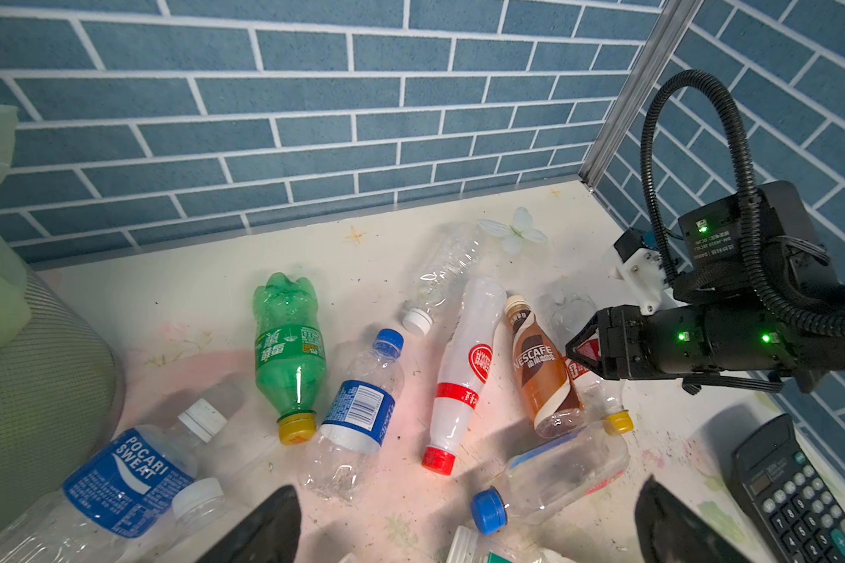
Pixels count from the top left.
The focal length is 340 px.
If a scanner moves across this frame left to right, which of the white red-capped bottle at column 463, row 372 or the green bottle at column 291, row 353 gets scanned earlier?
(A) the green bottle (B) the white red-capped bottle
(A)
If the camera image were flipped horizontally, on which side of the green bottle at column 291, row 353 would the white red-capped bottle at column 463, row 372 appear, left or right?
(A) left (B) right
(A)
